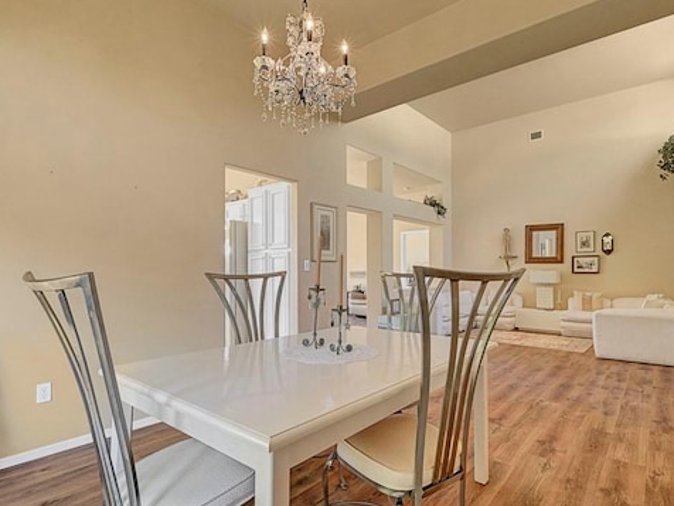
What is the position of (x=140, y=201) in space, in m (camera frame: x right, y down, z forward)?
(-1.45, -0.37, 2.83)

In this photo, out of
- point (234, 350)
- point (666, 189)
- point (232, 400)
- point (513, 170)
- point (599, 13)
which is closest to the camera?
point (232, 400)

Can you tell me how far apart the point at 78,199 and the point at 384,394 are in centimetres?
243

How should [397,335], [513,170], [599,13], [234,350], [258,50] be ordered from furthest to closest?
[513,170]
[258,50]
[599,13]
[397,335]
[234,350]

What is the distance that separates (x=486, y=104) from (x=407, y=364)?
21.5ft

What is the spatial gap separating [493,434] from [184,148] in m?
3.18

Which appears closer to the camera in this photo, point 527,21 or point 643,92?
point 527,21

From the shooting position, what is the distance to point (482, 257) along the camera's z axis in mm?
8001

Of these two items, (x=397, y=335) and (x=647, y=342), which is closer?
(x=397, y=335)

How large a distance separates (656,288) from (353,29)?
6412mm

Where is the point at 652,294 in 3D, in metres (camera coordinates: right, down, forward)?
(5.24, 0.69, 6.14)

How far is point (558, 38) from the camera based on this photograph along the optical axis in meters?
2.95

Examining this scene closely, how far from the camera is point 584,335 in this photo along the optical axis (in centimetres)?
599

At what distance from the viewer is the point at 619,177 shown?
6.66m

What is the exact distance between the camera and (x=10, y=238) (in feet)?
7.40

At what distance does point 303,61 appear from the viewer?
2330mm

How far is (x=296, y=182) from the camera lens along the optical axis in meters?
4.16

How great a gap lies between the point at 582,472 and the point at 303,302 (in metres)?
2.89

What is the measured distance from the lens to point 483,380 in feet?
6.41

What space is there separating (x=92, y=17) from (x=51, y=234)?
4.91 ft

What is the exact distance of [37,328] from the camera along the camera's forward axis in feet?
7.65

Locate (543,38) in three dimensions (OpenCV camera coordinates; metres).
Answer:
(1.59, -1.64, 2.95)
